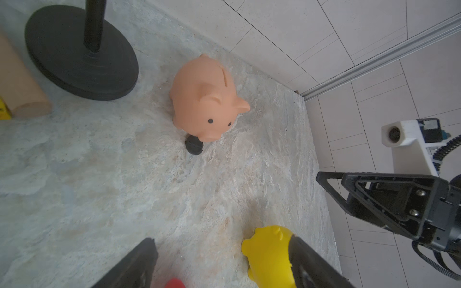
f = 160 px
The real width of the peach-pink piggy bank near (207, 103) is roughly 11.1 centimeters.
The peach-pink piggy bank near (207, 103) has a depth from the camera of 20.9 centimeters.
